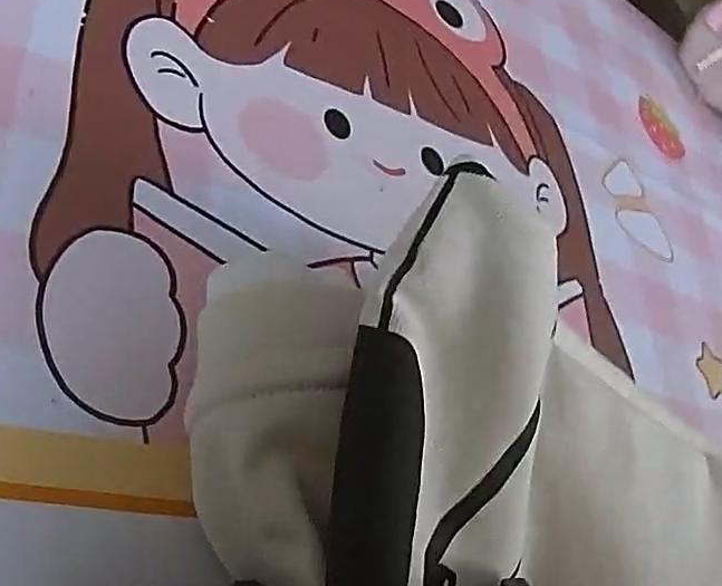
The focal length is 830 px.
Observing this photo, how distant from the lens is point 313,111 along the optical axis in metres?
0.246

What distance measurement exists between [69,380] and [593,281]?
0.200m

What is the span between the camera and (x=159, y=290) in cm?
18.6

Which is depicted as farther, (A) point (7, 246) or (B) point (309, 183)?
(B) point (309, 183)

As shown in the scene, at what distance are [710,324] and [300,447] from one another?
27.0cm

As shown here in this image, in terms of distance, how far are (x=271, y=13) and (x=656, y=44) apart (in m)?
0.301

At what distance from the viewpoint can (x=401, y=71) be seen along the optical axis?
28.3 centimetres

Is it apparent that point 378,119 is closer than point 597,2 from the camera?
Yes

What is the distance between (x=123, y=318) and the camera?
178mm

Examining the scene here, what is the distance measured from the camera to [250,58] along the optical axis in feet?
0.784

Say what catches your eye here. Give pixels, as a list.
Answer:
- garment [473,345]

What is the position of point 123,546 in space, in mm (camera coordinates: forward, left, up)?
(155, 47, -49)

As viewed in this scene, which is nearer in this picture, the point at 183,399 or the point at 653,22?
the point at 183,399

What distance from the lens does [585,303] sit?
289mm

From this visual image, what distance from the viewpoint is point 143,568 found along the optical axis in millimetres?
155

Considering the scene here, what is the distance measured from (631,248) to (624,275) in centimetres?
1.8

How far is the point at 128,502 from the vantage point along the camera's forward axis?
16.0 cm

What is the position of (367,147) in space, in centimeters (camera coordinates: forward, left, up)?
(25.4, -0.2, 4.4)
